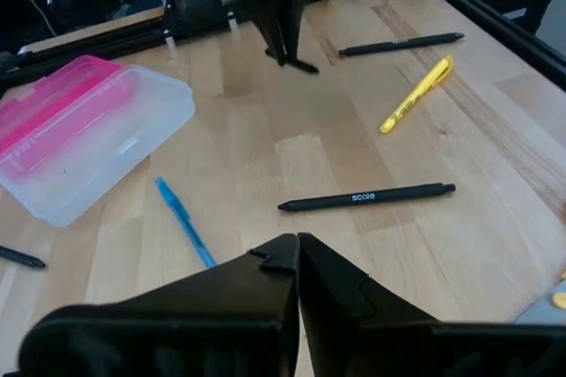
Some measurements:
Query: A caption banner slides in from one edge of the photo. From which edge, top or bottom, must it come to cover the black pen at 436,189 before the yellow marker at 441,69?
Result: bottom
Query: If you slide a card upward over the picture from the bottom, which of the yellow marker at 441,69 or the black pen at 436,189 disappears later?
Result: the yellow marker
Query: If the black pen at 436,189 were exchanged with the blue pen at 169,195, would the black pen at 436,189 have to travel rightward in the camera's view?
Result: no
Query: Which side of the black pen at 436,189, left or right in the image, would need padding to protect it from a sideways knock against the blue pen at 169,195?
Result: left
